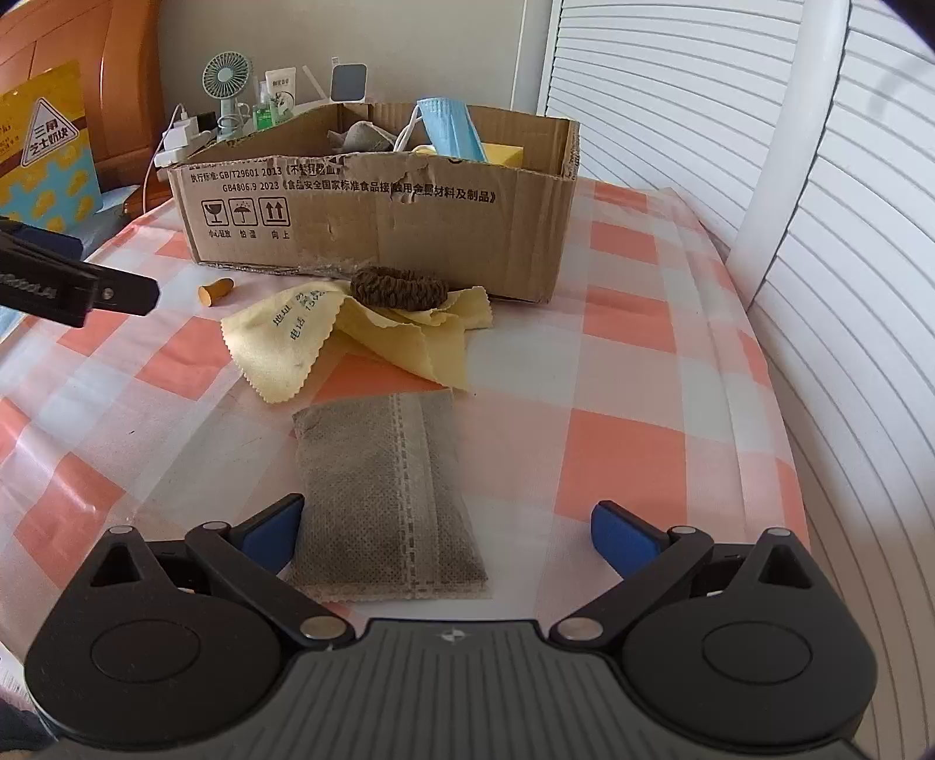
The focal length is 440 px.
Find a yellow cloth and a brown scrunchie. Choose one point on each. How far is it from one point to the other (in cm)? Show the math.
Yellow cloth: pixel (357, 334), depth ≈ 19.9 cm
Brown scrunchie: pixel (401, 287), depth ≈ 20.0 cm
Offset across the image ≈ 3.0 cm
Depth offset = 20.0 − 19.9 = 0.1 cm
Total distance = √(offset across the image² + depth offset²) = √(3.0² + 0.1²) = 3.0 cm
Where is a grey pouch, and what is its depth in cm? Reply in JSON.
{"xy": [389, 497], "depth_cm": 13.8}
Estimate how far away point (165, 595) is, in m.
0.06
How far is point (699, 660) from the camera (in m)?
0.05
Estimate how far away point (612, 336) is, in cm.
22.6
